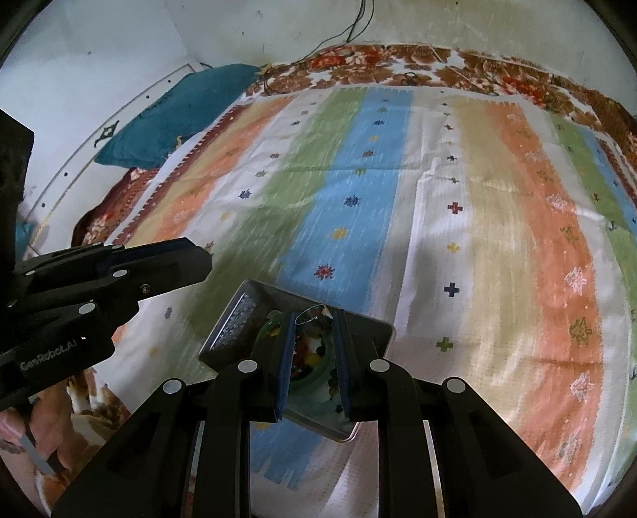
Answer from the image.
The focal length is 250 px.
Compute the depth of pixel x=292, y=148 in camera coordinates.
It's 45.6 cm away.

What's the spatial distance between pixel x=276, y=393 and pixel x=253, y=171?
44.0 cm or so.

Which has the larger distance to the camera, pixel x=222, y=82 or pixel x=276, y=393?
That would be pixel x=222, y=82.

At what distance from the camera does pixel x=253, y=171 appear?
That's 44.2 cm.

